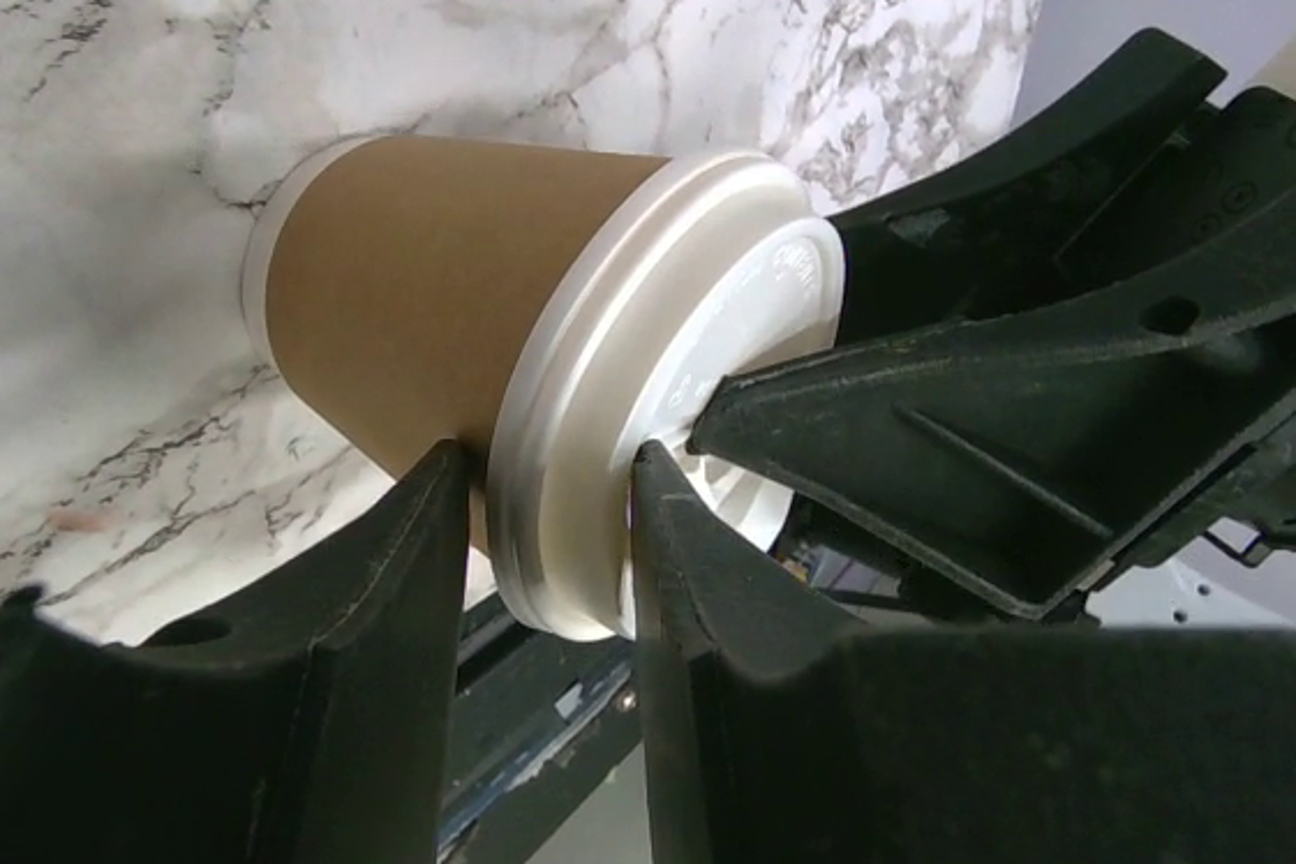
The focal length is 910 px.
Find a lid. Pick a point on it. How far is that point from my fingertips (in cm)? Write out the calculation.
Where the fingertips would meet: at (547, 462), depth ≈ 14.9 cm
Lid: at (714, 278), depth ≈ 13.5 cm
Forward = object depth − fingertip depth = 13.5 − 14.9 = -1.4 cm
Right of the fingertips ≈ 2.6 cm
Down from the fingertips ≈ -2.9 cm
Distance = √(forward² + right² + down²) = √((-1.4)² + 2.6² + (-2.9)²) = 4.1 cm
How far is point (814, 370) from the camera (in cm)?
15.8
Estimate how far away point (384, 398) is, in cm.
15.4
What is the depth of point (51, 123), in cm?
14.9
